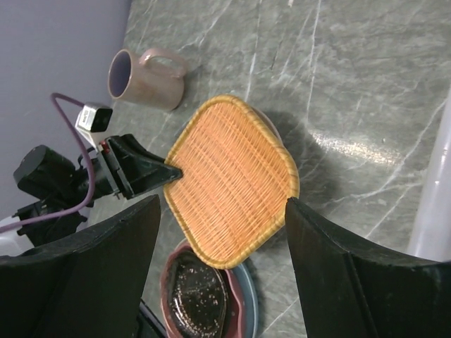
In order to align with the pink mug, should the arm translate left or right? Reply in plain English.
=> Left, no doubt.
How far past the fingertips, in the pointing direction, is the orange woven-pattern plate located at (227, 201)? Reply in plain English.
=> That'd be 4.6 inches.
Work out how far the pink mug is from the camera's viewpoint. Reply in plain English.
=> Around 18.5 inches.
